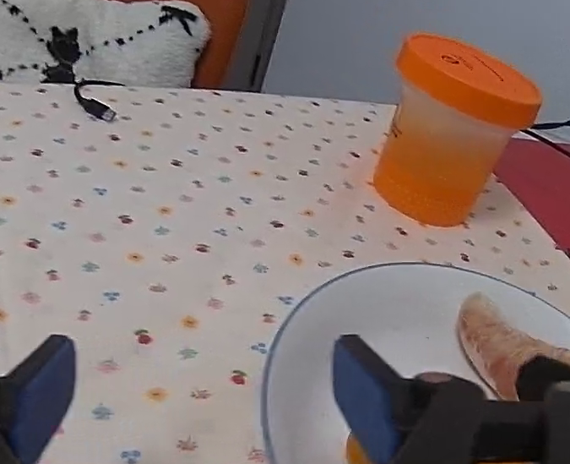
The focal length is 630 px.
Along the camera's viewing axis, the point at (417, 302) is 30 cm out.
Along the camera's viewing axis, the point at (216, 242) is 34 cm out.
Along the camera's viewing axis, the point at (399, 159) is 42 cm out.
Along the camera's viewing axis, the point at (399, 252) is 39 cm out.
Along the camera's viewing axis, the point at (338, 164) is 45 cm out.
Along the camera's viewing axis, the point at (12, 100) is 40 cm out.
